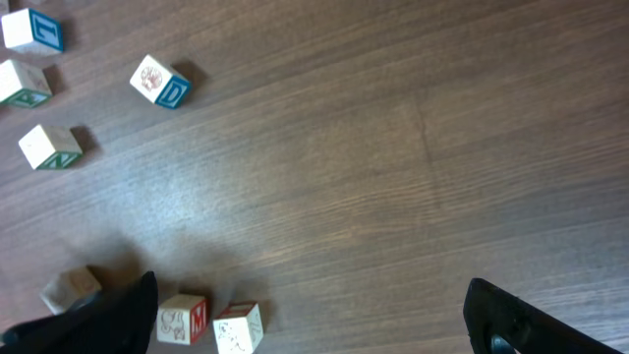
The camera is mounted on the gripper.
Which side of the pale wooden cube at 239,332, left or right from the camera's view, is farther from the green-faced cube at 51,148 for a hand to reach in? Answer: Right.
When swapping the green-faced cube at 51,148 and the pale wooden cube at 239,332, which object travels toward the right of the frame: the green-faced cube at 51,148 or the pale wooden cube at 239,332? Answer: The green-faced cube.
